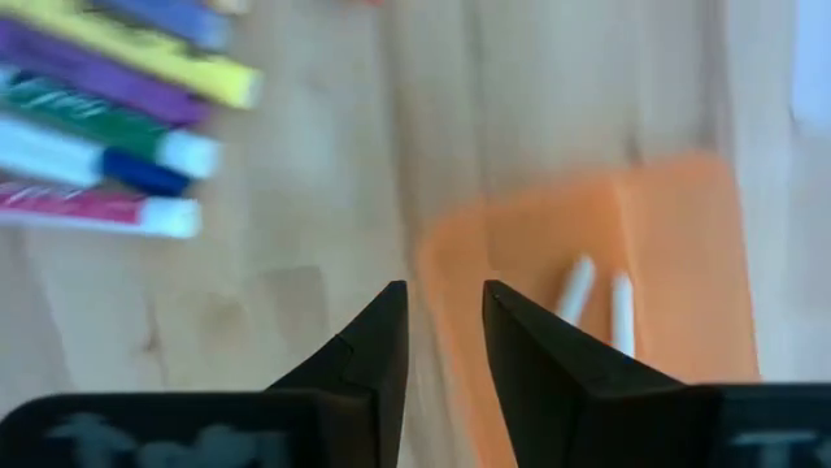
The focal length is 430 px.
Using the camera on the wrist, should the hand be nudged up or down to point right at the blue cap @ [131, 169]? up
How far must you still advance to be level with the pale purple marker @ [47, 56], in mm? 95
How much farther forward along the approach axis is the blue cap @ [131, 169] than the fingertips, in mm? 94
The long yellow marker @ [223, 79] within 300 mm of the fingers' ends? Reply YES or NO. YES
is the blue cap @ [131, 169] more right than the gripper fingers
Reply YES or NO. NO
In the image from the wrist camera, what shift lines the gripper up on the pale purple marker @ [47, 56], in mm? 164 left, 63 up
